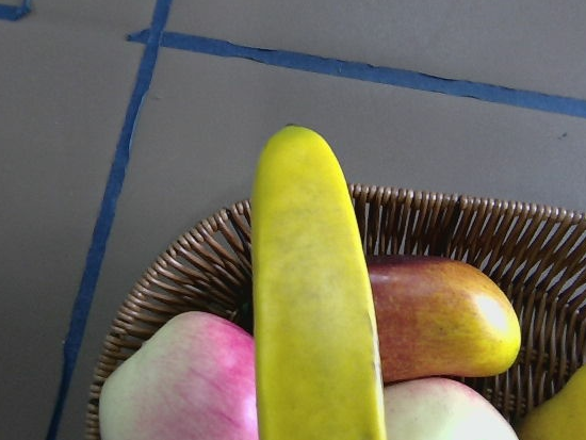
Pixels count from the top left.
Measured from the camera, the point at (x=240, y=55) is 29.8 cm away.
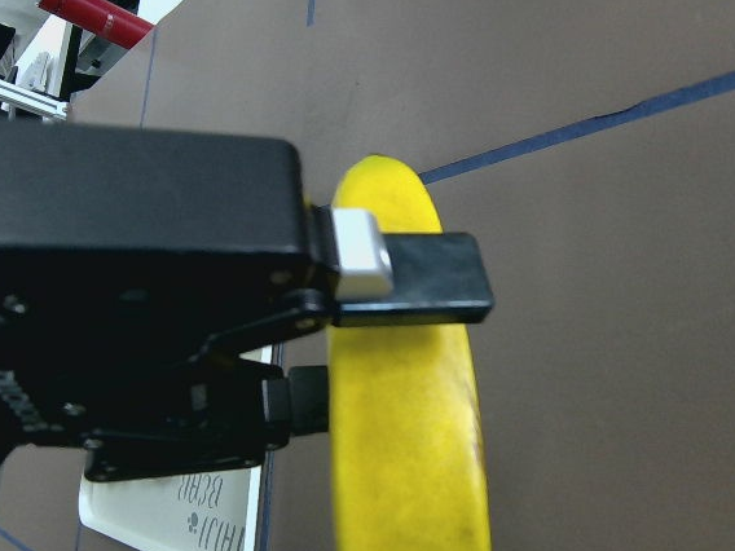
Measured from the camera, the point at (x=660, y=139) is 32.0 cm away.
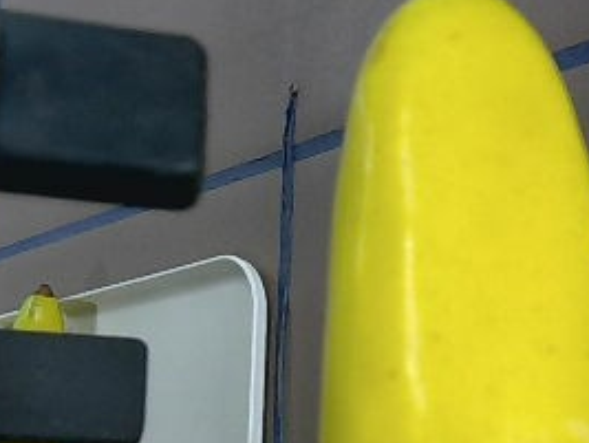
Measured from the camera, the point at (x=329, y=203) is 53.6 cm away.
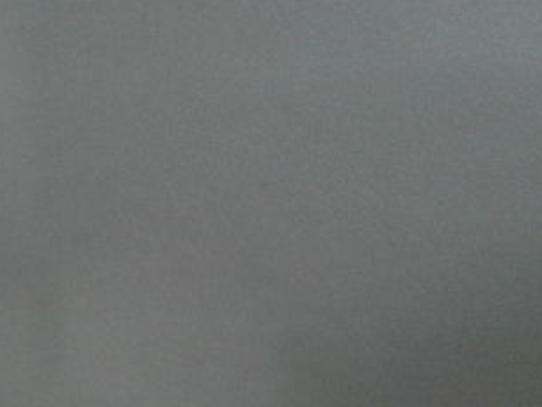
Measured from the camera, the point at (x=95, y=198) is 28.0 cm away.
